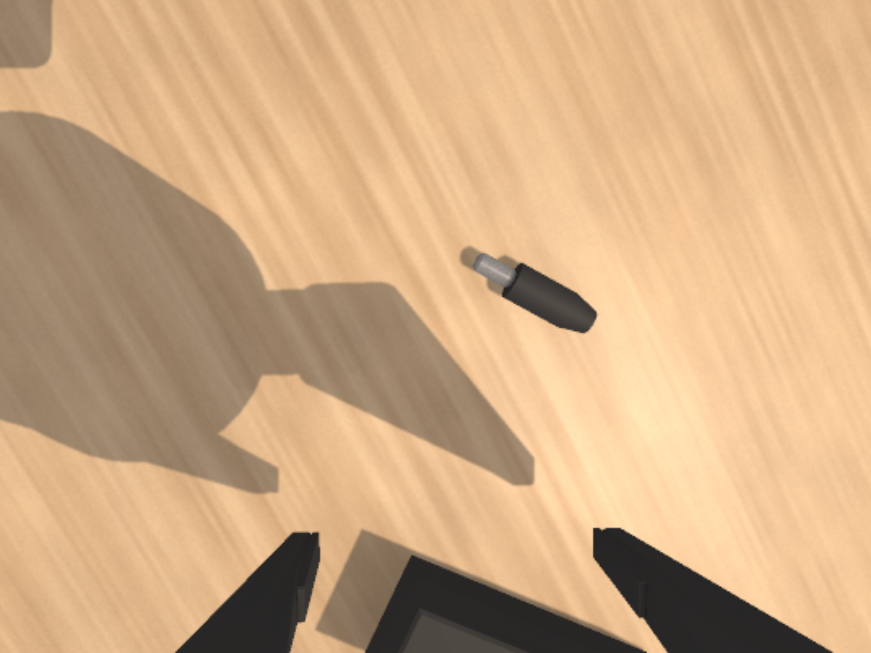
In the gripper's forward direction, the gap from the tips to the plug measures 0.6 in.
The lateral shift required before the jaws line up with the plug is 0.9 in to the right.
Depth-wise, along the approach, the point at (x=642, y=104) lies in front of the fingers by 1.0 in.
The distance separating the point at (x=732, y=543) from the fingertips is 3.6 in.
